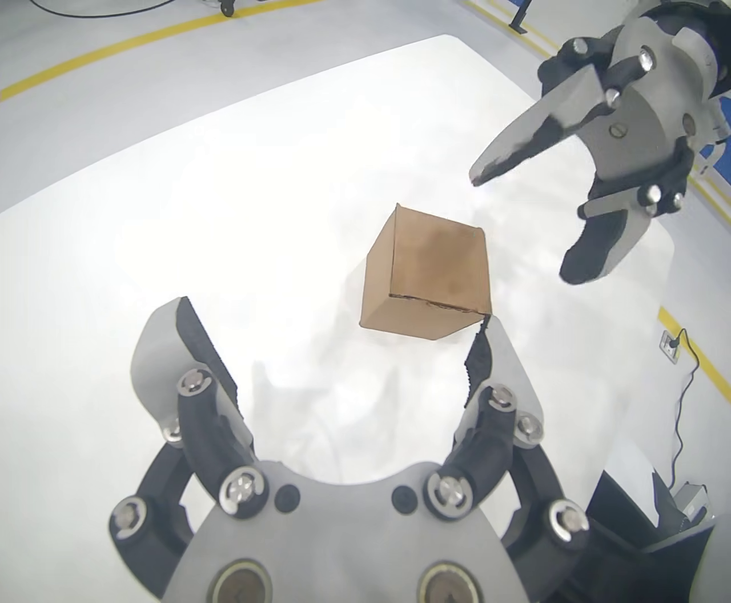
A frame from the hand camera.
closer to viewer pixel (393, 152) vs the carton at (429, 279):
carton at (429, 279)
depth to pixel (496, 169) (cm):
13
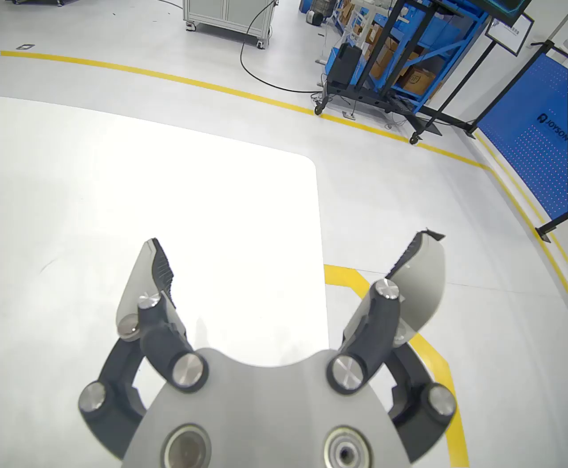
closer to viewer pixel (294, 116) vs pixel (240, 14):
pixel (294, 116)
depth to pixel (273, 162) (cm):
41
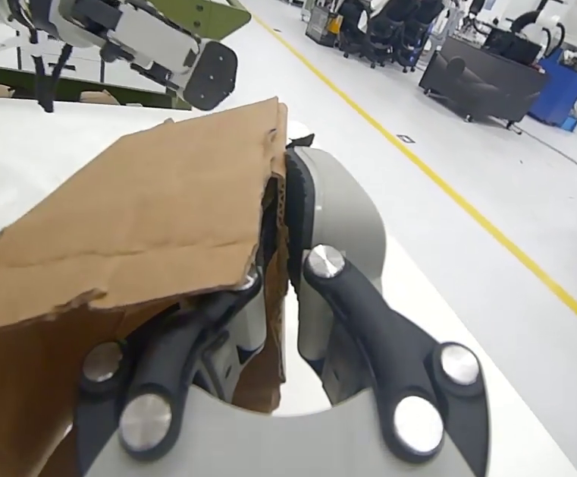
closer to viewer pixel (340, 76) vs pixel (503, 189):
pixel (503, 189)
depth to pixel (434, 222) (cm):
183
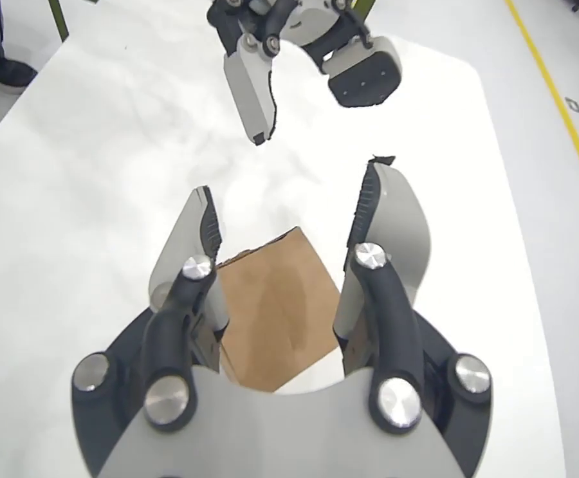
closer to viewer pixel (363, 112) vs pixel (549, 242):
pixel (363, 112)
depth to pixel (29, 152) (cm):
28
